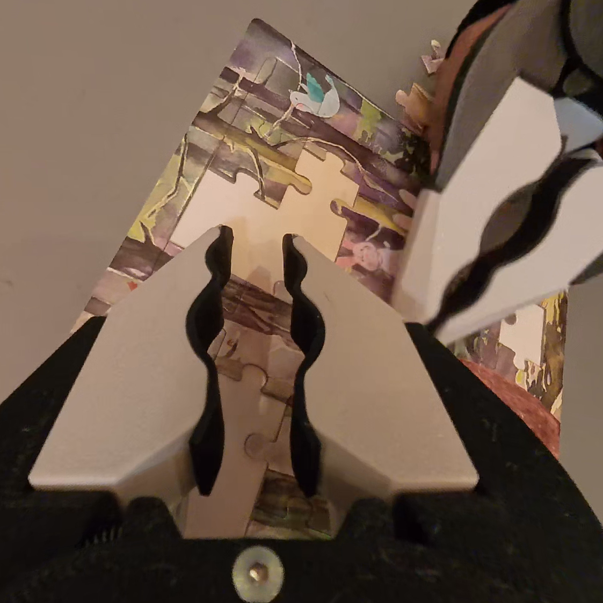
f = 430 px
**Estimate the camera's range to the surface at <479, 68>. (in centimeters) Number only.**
13

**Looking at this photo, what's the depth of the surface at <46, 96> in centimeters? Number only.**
14

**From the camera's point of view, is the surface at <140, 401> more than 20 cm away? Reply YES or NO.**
NO

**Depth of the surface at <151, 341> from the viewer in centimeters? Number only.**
9

